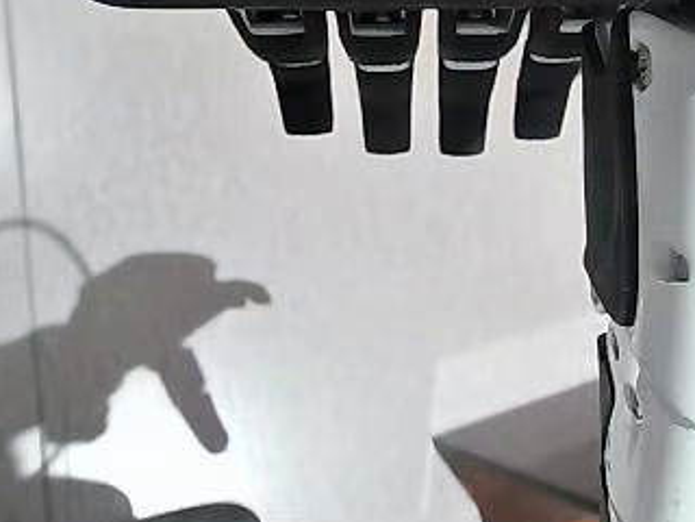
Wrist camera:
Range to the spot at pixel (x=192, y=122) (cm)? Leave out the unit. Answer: 63.7
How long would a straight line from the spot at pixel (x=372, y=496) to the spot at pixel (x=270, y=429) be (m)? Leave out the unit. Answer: 0.105
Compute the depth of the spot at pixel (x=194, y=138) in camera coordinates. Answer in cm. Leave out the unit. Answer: 63.5
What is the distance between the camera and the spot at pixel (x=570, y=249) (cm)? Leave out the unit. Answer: 69.4
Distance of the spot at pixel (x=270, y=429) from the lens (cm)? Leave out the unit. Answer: 60.7
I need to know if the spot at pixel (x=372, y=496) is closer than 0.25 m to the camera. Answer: No.
